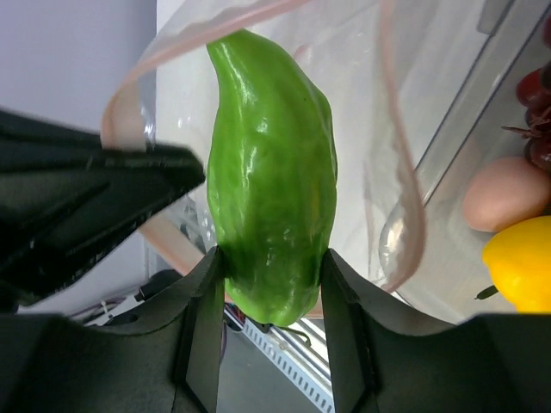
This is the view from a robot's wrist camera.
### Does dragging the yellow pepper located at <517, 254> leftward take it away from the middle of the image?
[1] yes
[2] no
[2] no

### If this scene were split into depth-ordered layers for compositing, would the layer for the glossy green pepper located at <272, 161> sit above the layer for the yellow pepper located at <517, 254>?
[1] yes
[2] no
[1] yes

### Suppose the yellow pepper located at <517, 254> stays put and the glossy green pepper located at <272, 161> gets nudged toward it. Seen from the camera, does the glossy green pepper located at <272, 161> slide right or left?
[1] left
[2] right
[2] right

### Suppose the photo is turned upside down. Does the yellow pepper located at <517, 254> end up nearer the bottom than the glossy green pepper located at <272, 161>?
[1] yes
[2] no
[2] no

